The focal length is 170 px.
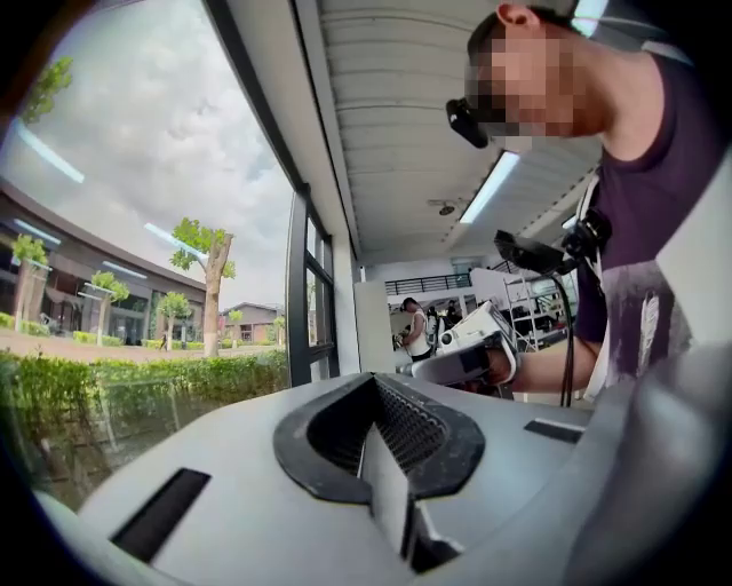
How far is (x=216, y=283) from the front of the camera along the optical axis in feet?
1.90

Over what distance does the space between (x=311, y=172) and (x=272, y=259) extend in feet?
2.71

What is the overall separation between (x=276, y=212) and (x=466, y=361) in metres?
1.27

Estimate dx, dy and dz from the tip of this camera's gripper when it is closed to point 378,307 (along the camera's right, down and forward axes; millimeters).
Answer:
(108, 128, 1835)

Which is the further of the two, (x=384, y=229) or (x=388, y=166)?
(x=384, y=229)

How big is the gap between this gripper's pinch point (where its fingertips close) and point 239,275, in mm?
864

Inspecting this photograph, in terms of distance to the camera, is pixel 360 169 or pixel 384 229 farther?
pixel 384 229

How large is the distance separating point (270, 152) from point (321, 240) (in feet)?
3.58

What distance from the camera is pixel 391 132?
1121 mm

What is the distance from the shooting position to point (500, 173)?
119.8 centimetres

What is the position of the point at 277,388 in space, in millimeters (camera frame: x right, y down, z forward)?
(-503, 542, 827)

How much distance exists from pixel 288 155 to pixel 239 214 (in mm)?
684

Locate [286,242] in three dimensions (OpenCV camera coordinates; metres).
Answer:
(-0.572, -0.347, 1.131)

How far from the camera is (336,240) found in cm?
207.7

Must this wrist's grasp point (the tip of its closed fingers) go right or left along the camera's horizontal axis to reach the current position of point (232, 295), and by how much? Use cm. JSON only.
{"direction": "left", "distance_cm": 60.7}

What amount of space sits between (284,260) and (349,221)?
1.19 meters

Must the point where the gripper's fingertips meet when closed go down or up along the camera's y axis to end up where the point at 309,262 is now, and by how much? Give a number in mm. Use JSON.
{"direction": "up", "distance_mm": 265}

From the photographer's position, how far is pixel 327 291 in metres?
1.76

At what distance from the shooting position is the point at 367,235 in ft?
8.56

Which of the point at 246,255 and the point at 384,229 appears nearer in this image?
the point at 246,255

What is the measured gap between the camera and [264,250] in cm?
90.2

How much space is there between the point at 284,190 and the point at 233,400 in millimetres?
1333

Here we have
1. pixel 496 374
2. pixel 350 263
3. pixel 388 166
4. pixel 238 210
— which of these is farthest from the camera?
pixel 350 263

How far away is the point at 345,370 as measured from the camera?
5.834 ft

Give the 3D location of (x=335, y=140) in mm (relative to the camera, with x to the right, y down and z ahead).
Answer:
(-241, -1136, 1046)

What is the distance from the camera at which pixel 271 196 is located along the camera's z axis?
0.97 m

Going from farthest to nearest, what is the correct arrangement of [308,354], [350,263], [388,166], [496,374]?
[350,263], [388,166], [308,354], [496,374]
